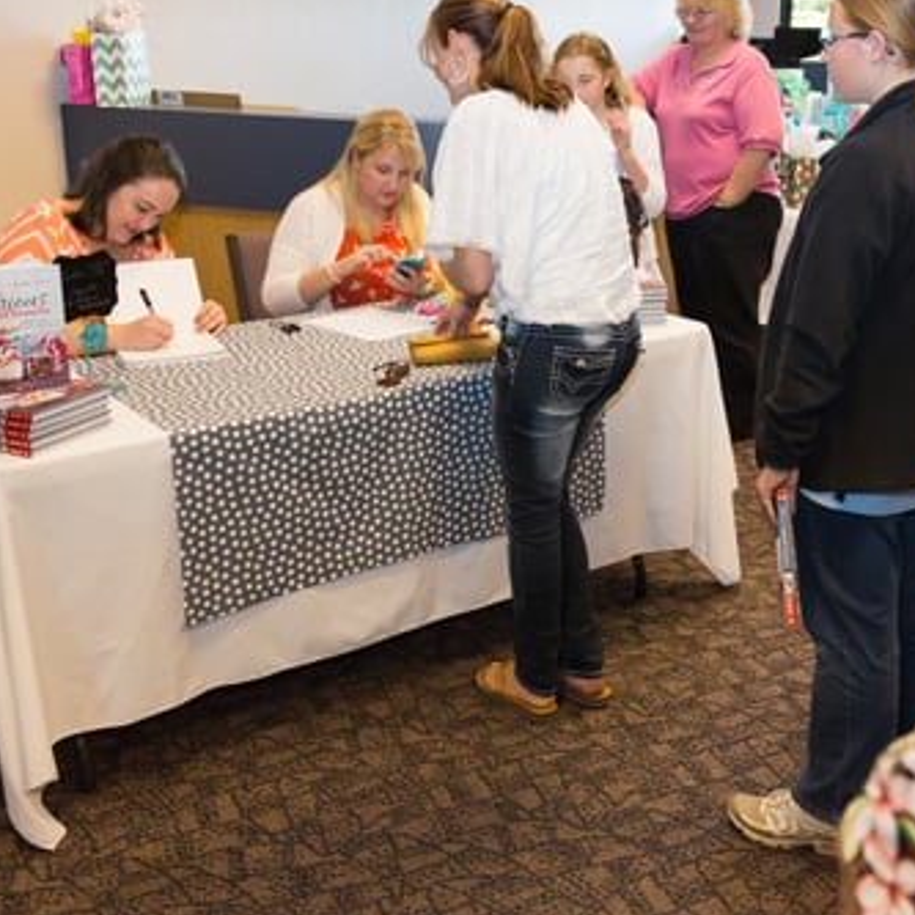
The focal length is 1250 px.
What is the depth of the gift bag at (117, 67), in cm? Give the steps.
Opposite edges: (130, 28), (130, 107)
Physical span ≈ 24.8 cm
Span in pixels = 107 - 28 = 79 px
Distance from the camera = focal length · physical span / span in pixels = 1250 · 24.8 / 79 = 392.4 cm
